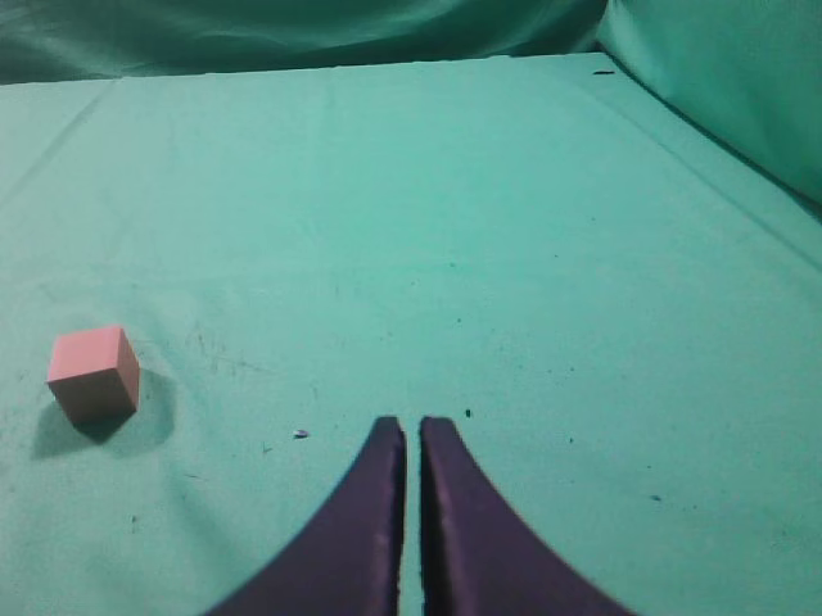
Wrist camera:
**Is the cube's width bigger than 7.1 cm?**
No

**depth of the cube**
28.4 cm

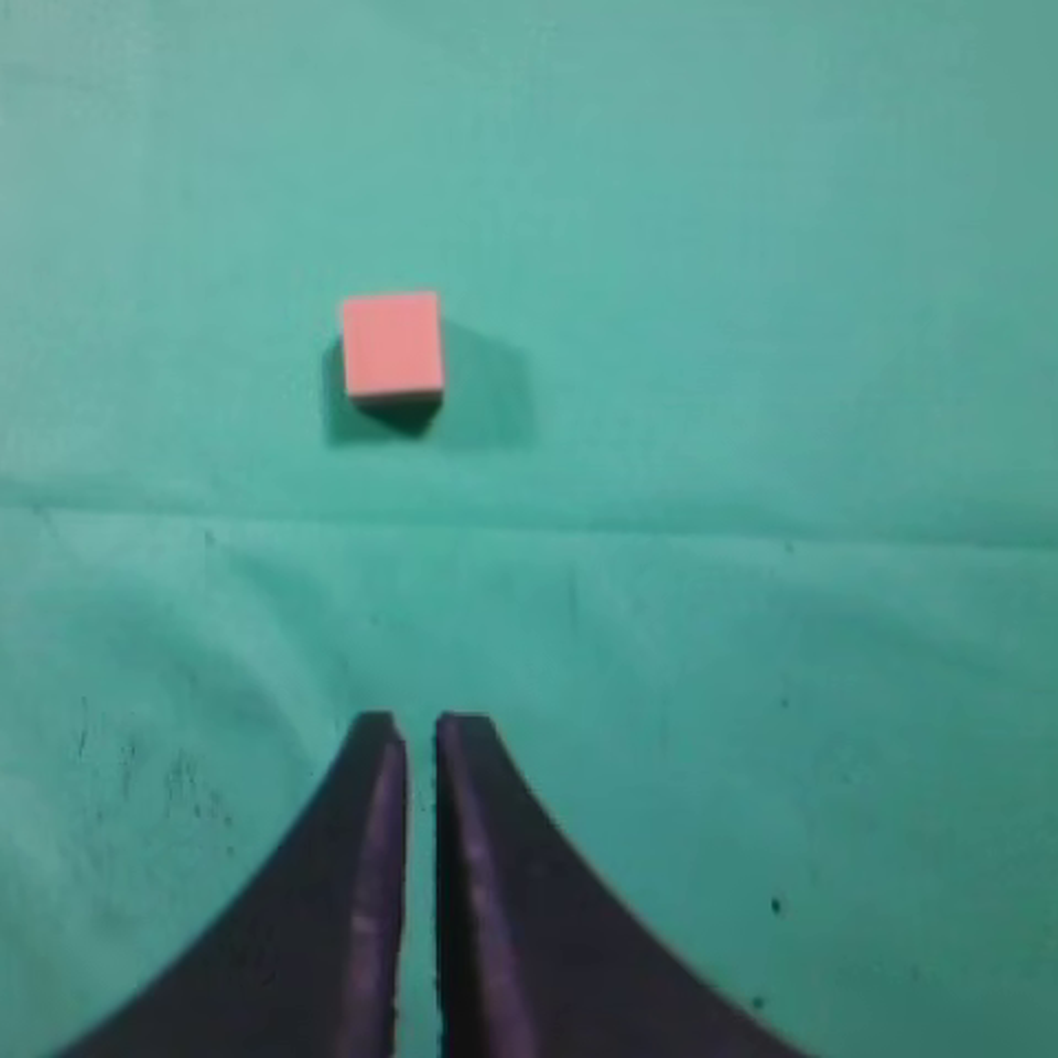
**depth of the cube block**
33.8 cm

